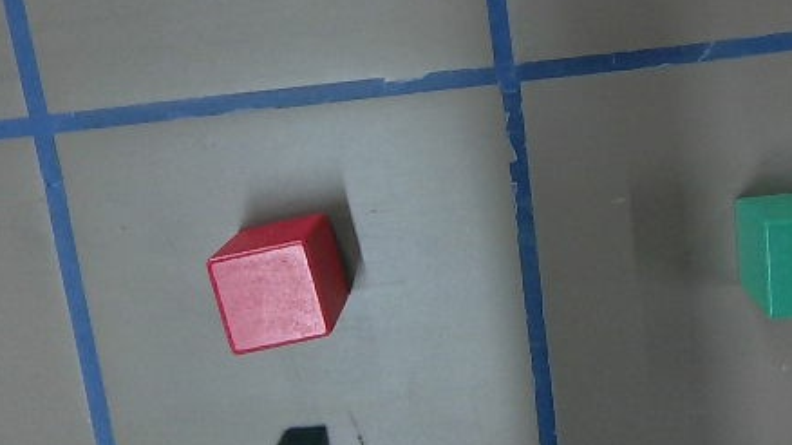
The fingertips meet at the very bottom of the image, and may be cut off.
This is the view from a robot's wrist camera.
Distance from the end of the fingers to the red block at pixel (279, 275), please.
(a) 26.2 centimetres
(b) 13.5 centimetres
(a)

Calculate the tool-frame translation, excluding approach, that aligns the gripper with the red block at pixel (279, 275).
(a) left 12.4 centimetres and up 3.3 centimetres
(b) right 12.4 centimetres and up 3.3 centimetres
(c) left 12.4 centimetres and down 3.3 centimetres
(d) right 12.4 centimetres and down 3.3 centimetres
(c)

